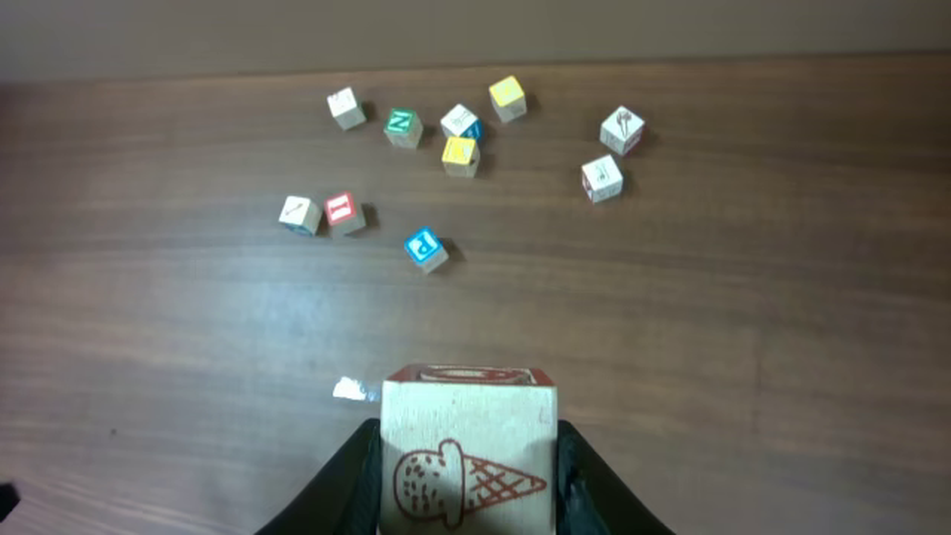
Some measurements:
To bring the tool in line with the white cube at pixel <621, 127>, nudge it right.
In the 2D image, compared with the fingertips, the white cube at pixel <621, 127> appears higher.
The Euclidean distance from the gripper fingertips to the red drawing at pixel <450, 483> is 11 mm.
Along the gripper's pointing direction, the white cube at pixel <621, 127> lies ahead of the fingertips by 418 mm.
